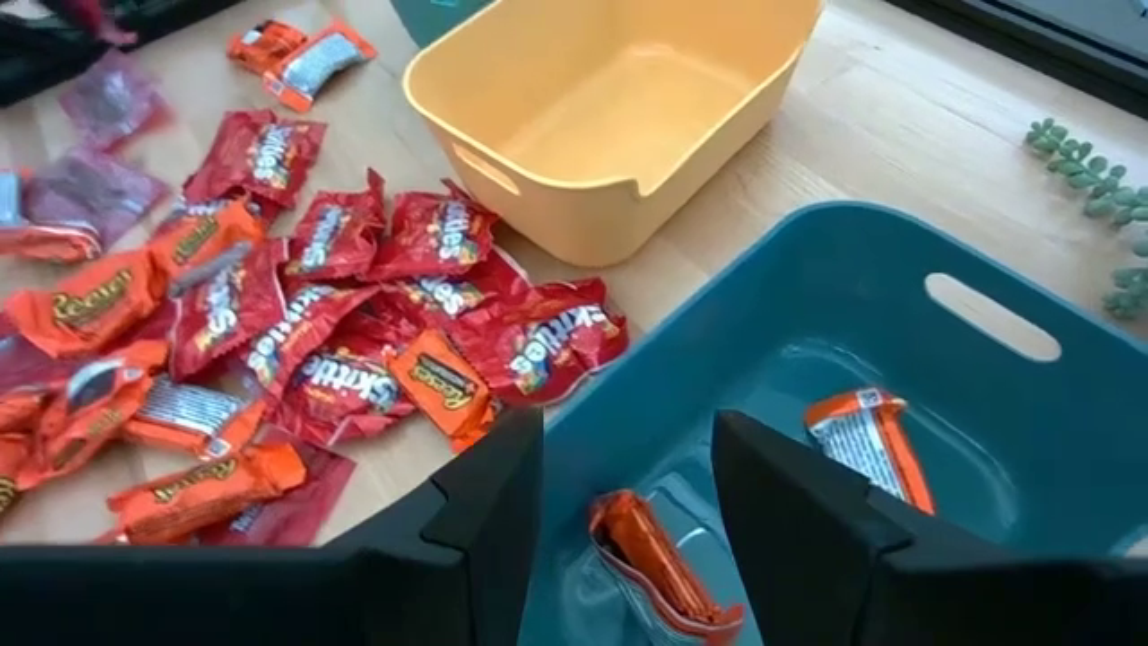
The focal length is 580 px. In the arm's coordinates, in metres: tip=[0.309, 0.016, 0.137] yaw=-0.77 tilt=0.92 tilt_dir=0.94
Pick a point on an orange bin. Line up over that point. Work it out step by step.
Orange bin: at (610, 90)
Spot straight below the gripper: (666, 550)
Error right in the image ~ -0.013 m
Error up in the image ~ 0.292 m
Image right, in the arm's axes = (cos(yaw), sin(yaw)) = (cos(-0.77), sin(-0.77)) = (0.718, -0.696)
Image up, in the arm's axes = (-sin(yaw), cos(yaw)) = (0.696, 0.718)
Move = error right * image right + error up * image up = -0.013 * (0.718, -0.696) + 0.292 * (0.696, 0.718) = (0.194, 0.219) m
Target = tip + move = (0.309, 0.016) + (0.194, 0.219) = (0.503, 0.235) m
Distance to move = sqrt(0.194**2 + 0.219**2) = 0.293 m
Lined up to begin with (within 0.02 m)? 0.293 >= 0.02, so no
